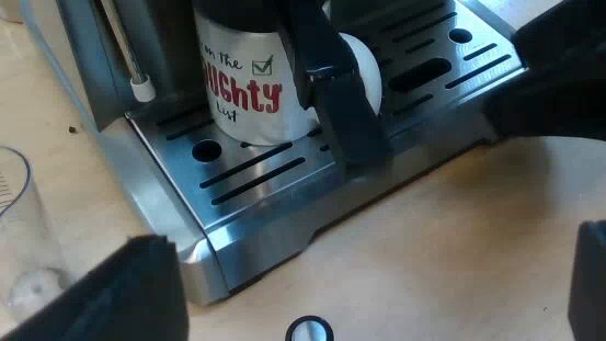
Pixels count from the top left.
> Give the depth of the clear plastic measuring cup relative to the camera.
0.373 m
